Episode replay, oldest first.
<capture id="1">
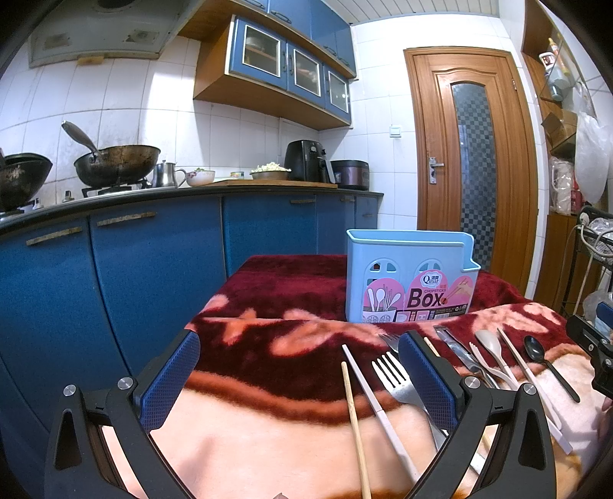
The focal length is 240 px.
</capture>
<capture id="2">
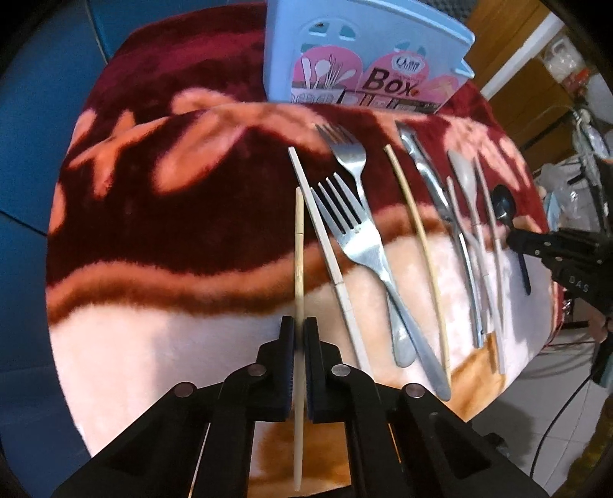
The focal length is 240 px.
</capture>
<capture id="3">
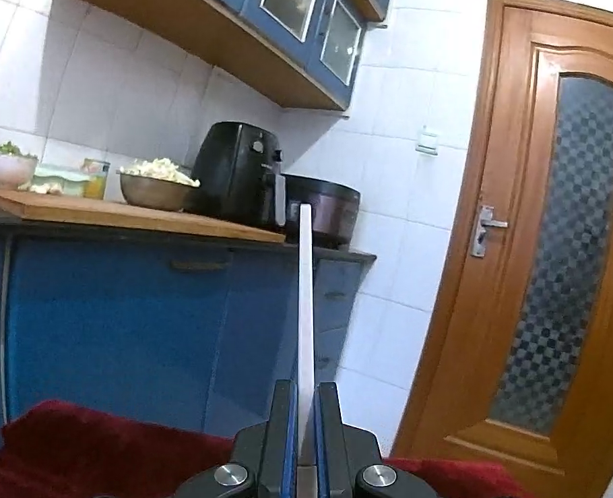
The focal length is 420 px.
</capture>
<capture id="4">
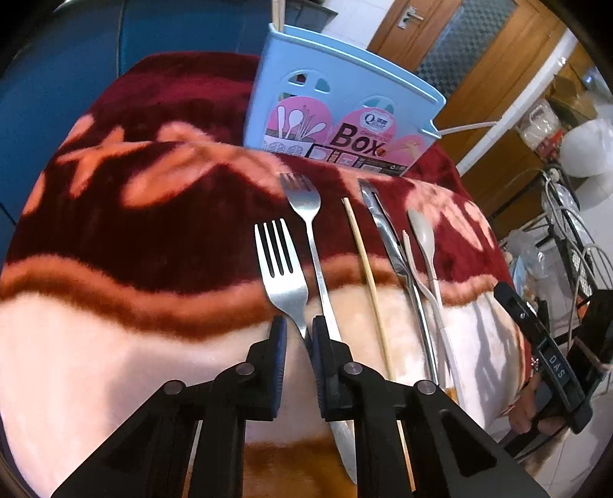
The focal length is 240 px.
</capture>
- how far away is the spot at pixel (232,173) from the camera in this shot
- 15.9 cm
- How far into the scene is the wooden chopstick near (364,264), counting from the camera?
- 15.5 cm
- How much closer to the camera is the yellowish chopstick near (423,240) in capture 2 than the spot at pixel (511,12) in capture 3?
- 115.1 cm
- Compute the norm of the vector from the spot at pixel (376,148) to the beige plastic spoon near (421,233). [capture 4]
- 9.0 cm
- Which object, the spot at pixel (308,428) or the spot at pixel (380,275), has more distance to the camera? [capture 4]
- the spot at pixel (380,275)
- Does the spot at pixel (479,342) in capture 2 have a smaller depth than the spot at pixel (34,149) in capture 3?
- yes
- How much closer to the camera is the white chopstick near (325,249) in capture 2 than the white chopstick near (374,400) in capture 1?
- 2.1 cm
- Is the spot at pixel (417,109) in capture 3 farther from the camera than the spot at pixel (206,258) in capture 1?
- yes
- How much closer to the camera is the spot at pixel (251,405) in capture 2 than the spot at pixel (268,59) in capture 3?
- 111.3 cm
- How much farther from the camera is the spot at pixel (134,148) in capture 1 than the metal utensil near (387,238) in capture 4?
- 31.8 cm
